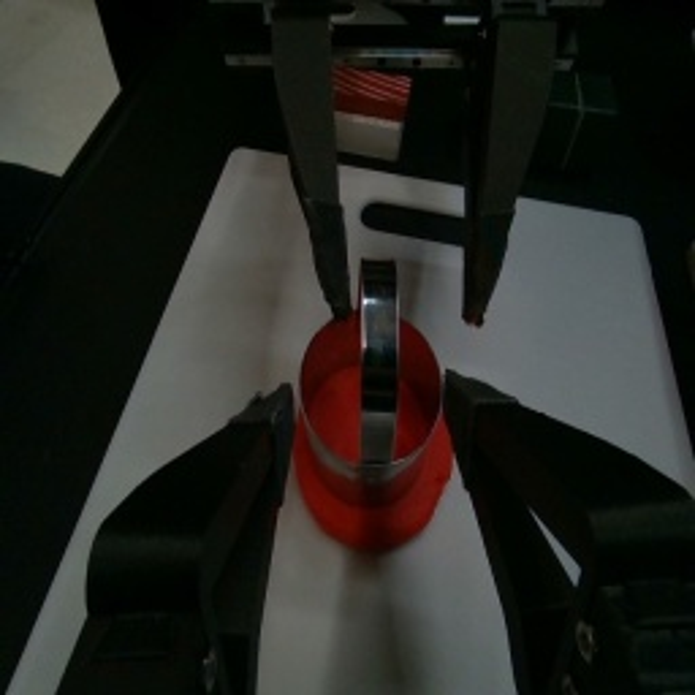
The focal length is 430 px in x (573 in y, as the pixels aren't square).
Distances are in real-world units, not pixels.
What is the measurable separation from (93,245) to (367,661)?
0.24 meters

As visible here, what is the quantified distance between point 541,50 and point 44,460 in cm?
25.3

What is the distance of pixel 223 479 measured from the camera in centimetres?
8.6

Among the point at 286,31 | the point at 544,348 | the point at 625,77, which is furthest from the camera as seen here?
the point at 625,77

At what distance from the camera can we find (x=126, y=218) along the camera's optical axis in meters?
0.28

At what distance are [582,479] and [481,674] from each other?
0.12 m

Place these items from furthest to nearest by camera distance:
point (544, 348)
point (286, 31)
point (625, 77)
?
point (625, 77) > point (544, 348) > point (286, 31)

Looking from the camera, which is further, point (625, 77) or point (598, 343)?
point (625, 77)

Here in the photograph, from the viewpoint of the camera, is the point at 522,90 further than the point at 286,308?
No

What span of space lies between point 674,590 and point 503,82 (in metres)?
0.12

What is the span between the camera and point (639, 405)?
0.741ft

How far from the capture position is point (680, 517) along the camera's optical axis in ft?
0.23

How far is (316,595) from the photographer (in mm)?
183

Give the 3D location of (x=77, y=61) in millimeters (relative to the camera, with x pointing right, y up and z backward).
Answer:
(-779, 620, -1214)

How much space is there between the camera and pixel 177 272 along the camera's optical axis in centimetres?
26.2

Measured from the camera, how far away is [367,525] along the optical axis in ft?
0.60

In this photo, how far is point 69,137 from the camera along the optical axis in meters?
1.06

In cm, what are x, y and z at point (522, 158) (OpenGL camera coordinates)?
(6.1, 4.9, -14.7)

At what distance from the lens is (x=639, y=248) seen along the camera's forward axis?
0.912 feet

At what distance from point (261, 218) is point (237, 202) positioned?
2.2 cm

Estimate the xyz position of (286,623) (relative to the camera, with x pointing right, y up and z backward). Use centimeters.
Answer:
(-2.6, -8.7, -17.8)

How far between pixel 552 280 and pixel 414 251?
0.09 meters

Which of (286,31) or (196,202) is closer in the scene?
(286,31)
